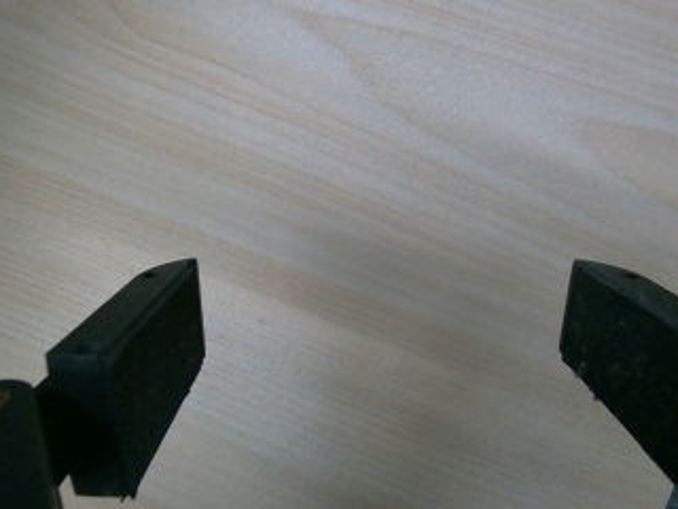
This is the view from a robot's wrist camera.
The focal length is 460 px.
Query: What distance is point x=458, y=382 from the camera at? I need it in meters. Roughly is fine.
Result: 0.13 meters
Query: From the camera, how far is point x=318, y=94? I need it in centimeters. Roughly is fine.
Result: 13 centimeters
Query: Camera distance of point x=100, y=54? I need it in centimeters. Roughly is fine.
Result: 14 centimeters
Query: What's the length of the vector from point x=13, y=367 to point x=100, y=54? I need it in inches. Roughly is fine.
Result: 4 inches
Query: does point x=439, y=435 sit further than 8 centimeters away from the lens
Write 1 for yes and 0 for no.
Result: 1
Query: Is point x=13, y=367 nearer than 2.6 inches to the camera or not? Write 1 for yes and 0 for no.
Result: 0
